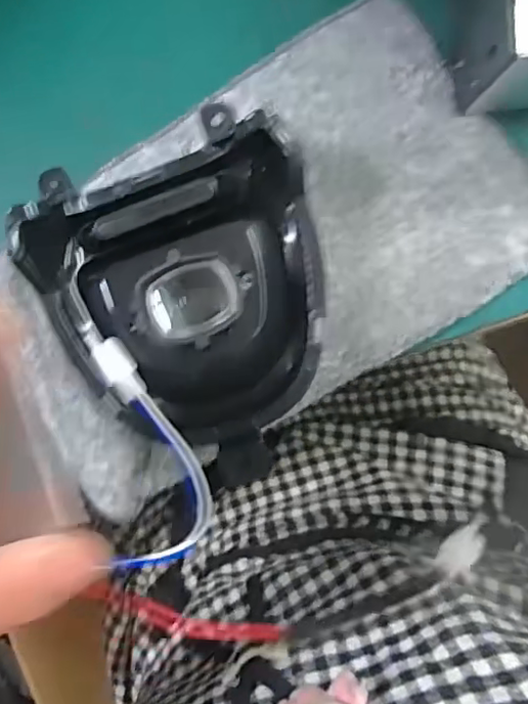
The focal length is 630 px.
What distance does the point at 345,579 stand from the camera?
14.01 inches

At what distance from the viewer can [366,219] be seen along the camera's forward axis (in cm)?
31.2

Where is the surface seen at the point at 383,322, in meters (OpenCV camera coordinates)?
(0.055, -0.015, 0.313)

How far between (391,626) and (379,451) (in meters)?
0.20

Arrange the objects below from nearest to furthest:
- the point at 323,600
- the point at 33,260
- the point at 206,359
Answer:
1. the point at 33,260
2. the point at 206,359
3. the point at 323,600

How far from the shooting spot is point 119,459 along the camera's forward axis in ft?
1.01

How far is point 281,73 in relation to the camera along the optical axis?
30.7 centimetres

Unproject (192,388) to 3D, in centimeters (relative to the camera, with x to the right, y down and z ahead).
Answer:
(-3.5, 1.6, 30.1)

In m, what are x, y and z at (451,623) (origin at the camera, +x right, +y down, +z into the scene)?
(0.079, 0.116, 0.300)

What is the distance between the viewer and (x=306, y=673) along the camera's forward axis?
302 millimetres

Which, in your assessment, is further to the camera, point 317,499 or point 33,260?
point 317,499

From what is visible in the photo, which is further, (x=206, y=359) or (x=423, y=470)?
(x=423, y=470)

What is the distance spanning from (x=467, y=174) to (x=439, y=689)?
221 mm

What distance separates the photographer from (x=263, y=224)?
0.29 meters

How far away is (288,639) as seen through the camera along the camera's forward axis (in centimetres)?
33.0

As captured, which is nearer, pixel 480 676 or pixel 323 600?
pixel 480 676

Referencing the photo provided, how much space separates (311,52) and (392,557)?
263 mm

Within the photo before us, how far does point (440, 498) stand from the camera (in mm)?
451

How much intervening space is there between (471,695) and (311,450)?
0.24m

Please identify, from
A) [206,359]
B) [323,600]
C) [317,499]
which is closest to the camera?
[206,359]

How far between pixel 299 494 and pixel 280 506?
0.056 ft

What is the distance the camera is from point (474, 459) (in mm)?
493

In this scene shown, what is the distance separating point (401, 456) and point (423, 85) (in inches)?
11.30
